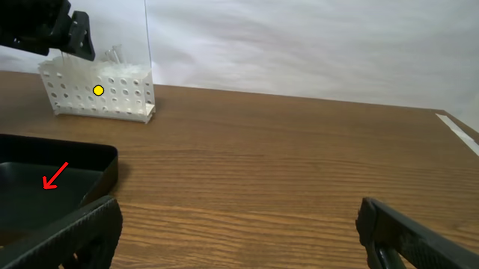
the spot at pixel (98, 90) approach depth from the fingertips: 342 mm.
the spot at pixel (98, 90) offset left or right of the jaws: 255 mm left.
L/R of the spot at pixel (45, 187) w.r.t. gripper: Left.
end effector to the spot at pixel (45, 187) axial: 165 mm.
